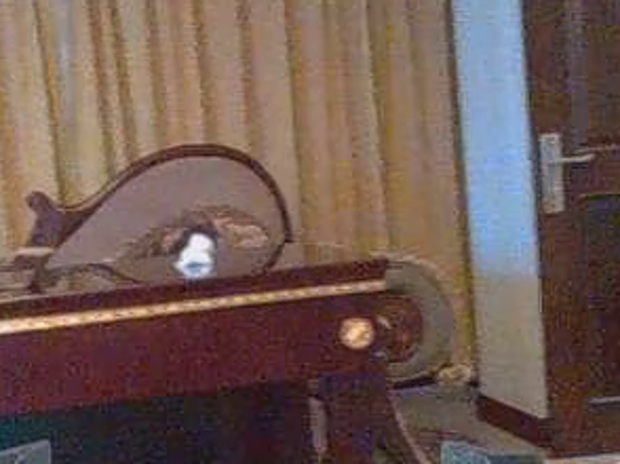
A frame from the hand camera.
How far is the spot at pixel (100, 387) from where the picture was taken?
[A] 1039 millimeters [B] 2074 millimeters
A
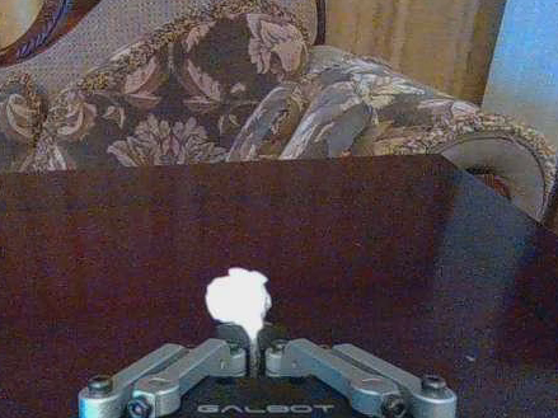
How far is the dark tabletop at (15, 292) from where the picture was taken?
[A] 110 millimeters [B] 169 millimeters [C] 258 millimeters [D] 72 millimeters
C
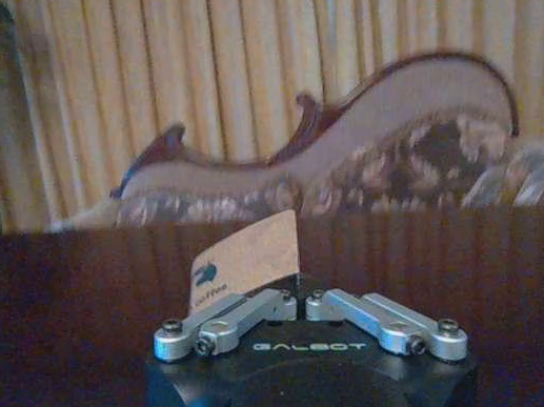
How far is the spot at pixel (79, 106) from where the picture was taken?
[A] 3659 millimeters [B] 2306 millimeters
B
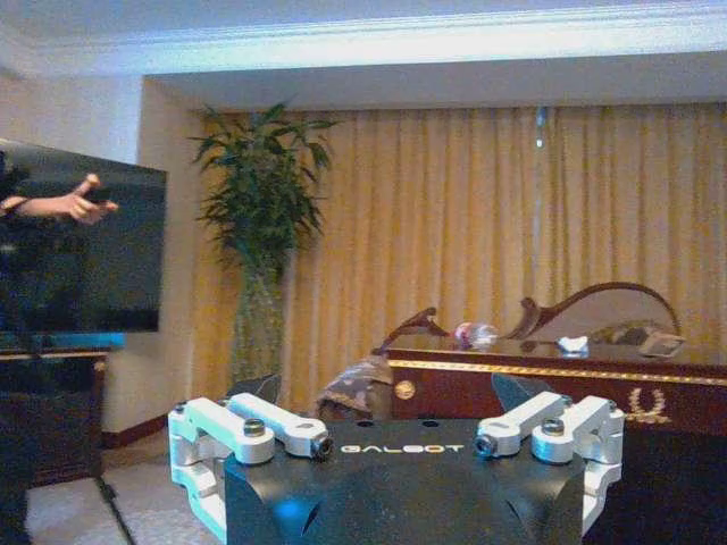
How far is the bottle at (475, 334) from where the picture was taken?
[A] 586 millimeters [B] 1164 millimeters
B
